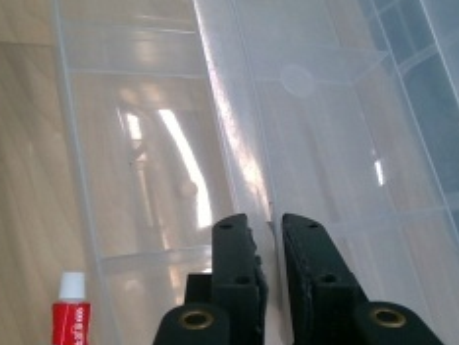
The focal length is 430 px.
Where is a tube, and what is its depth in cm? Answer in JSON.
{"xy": [69, 328], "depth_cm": 23.4}
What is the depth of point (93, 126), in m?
0.30
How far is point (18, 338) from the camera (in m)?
0.24
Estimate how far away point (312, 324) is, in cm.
8.0
